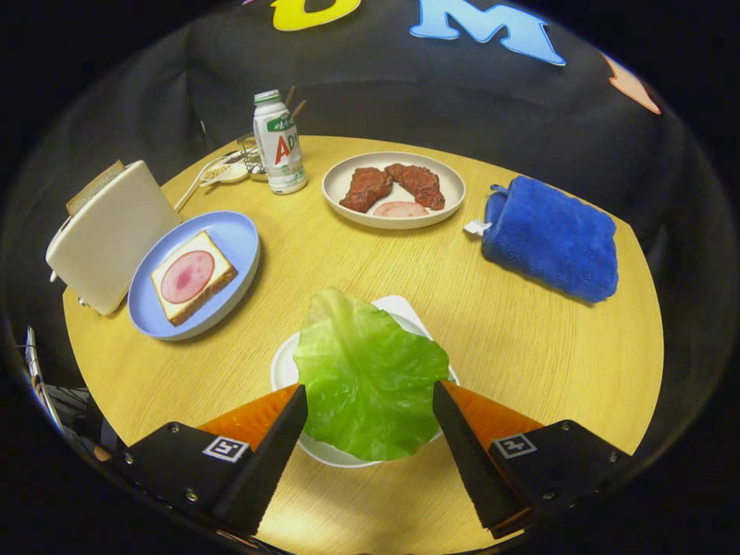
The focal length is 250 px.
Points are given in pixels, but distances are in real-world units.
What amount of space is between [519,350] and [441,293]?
10.3 centimetres

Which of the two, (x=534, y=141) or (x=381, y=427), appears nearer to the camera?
(x=381, y=427)

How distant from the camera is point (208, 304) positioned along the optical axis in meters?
0.221

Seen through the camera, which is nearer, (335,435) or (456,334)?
(335,435)

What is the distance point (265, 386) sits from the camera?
0.581 feet

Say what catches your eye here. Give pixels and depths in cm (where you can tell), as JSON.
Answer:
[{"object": "toaster", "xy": [108, 235]}, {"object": "blue towel", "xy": [551, 237], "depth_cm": 20.7}, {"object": "blue plate", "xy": [235, 235], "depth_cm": 28.6}, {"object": "round wooden bench", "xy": [505, 324], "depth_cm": 21.2}, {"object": "bottle", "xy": [279, 142], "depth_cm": 28.4}, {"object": "lettuce leaf", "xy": [366, 378]}]

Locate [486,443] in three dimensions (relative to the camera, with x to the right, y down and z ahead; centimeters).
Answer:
(4.5, 7.4, 6.6)

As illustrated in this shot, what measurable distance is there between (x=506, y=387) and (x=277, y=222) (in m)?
0.346

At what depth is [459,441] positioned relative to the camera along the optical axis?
0.082 m

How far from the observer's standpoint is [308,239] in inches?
11.57

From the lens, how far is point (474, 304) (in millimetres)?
228

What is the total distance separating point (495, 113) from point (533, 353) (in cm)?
54.5

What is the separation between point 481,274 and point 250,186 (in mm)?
417

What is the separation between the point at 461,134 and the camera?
45.5cm

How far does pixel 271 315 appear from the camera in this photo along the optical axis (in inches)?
8.78

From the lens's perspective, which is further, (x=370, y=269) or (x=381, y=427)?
(x=370, y=269)

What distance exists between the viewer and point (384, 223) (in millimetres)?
276

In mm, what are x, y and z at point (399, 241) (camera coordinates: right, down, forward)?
(35, -48, 287)
